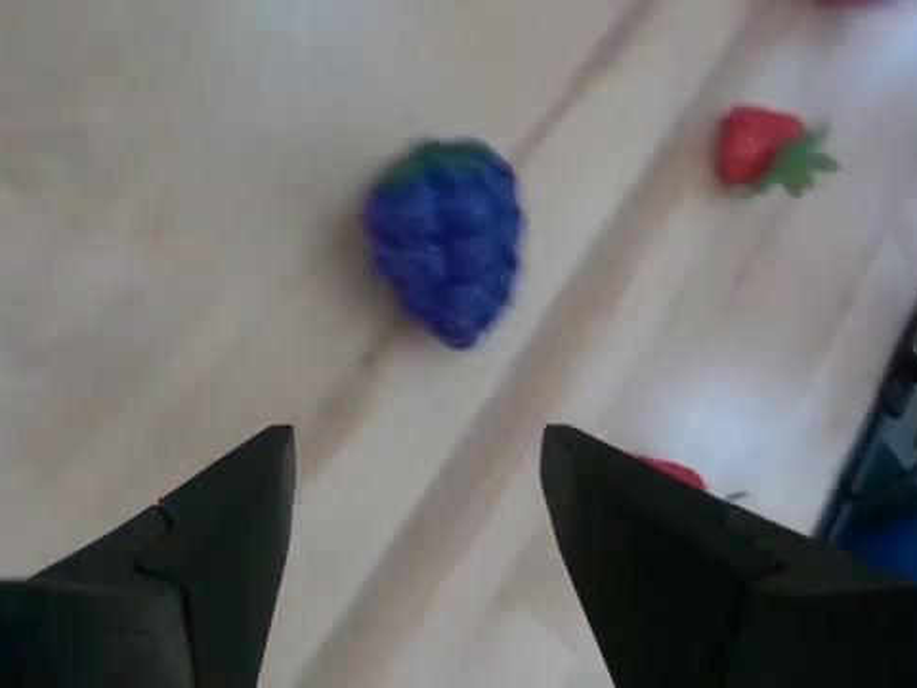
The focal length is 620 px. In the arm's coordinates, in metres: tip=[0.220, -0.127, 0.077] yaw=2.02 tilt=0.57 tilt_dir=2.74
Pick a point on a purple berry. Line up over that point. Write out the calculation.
Purple berry: at (444, 237)
Spot straight below the gripper: (277, 415)
Gap right in the picture: about 0.033 m
Gap up in the picture: about 0.050 m
Picture right, in the arm's axes = (cos(yaw), sin(yaw)) = (cos(2.02), sin(2.02)) = (-0.434, 0.901)
Picture up, in the arm's axes = (-sin(yaw), cos(yaw)) = (-0.901, -0.434)
Move = gap right * picture right + gap up * picture up = 0.033 * (-0.434, 0.901) + 0.050 * (-0.901, -0.434) = (-0.059, 0.008) m
New position = tip + move = (0.220, -0.127) + (-0.059, 0.008) = (0.161, -0.119) m
Length of the move = sqrt((-0.059)^2 + 0.008^2) = 0.060 m
Lined up already (within 0.02 m)? 0.060 >= 0.02, so no
